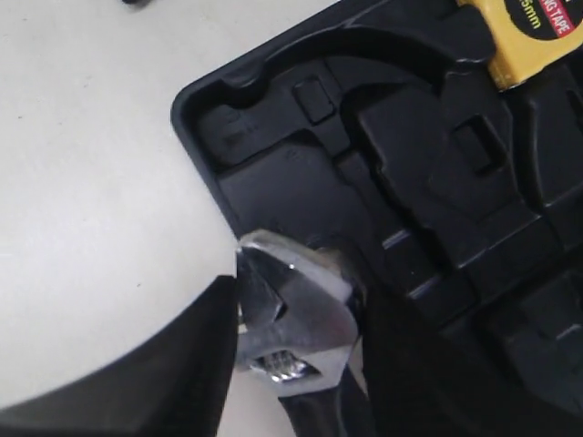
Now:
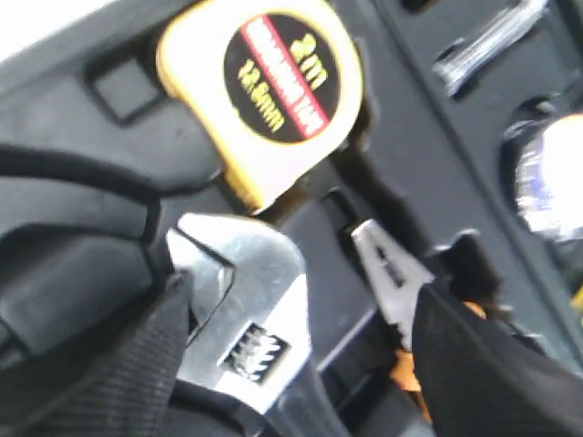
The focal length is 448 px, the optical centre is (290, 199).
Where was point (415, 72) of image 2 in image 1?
out of view
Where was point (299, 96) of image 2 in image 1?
[554, 7]
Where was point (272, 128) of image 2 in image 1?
[532, 28]
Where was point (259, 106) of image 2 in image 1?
[525, 11]
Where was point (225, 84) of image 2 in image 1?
out of view
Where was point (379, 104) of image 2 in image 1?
out of view
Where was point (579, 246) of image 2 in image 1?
out of view
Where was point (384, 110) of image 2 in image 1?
out of view
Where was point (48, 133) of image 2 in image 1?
[398, 21]
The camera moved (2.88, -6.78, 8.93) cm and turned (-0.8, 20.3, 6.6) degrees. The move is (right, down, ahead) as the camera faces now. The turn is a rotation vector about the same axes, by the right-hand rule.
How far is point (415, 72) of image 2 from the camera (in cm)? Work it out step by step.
Match in image 1: out of view, so can't triangulate
Depth by eye ≈ 16.9 cm
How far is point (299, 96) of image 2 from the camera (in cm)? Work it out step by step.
Match in image 1: (554, 7)
Lens distortion: small
Corrected for the turn = (554, 7) rotated by (0.8, -20.3, -6.6) degrees = (352, 5)
Shift in y = 5 - 96 = -91 px
Pixels from centre = 5 - 199 = -194 px
Depth = (focal length * move down - pixels from centre * move ahead) / shift = (448 * (-6.78) - (-194) * 8.93) / (-91) = (-3037.44 - (-1732.42)) / (-91) = -1305.02 / (-91) = 14.3 cm
